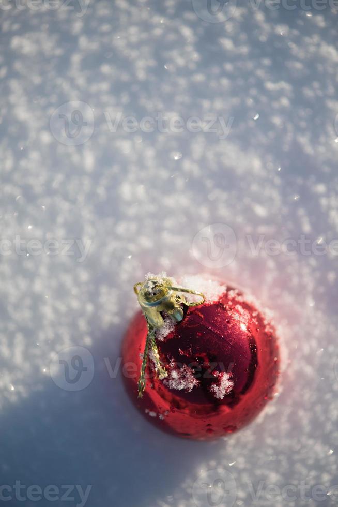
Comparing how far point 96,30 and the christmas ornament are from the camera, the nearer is the christmas ornament.
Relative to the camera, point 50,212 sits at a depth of 27cm.
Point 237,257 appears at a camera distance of 27cm.
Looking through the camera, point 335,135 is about 27cm away.
